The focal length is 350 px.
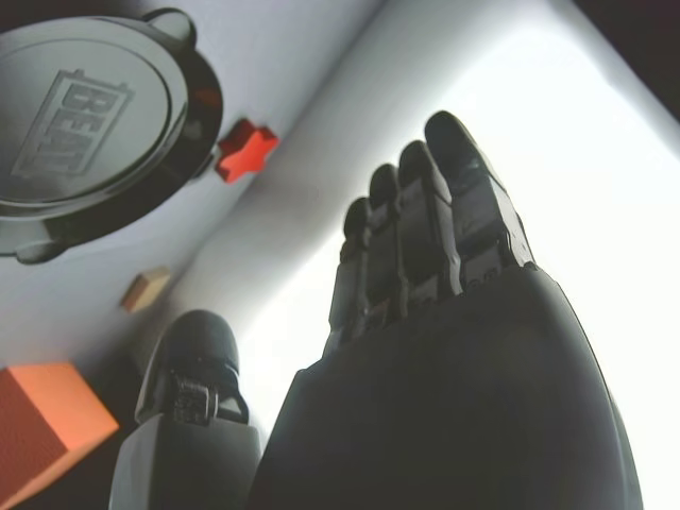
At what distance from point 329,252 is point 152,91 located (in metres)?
0.232

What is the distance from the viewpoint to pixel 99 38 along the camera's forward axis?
157 mm

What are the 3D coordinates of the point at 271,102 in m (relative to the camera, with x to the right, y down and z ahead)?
(-0.079, -0.146, 0.302)

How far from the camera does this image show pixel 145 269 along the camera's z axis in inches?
14.89

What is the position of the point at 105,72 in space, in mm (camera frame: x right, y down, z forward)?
(-130, -100, 173)

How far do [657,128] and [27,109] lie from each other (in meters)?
0.420

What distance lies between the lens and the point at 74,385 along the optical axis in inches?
15.71

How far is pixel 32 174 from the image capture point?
0.188m

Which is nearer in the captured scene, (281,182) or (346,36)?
(346,36)

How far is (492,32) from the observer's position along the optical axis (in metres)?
0.294

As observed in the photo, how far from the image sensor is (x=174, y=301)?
1.609ft

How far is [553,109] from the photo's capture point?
0.300 metres

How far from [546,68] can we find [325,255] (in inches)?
10.79

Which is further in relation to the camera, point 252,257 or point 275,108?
point 252,257

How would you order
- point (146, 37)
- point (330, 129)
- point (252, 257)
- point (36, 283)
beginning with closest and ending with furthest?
point (146, 37) → point (36, 283) → point (330, 129) → point (252, 257)

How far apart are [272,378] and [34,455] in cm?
25.0

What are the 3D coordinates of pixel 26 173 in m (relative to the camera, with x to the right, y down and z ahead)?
(-0.182, -0.053, 0.184)

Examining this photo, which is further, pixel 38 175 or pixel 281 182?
pixel 281 182

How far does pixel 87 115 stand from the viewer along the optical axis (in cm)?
18.4

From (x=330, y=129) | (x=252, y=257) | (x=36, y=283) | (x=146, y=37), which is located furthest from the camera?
(x=252, y=257)

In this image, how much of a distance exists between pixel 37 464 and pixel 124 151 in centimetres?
31.2

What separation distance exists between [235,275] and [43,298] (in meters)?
0.193

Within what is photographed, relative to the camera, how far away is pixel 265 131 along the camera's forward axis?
1.046 feet
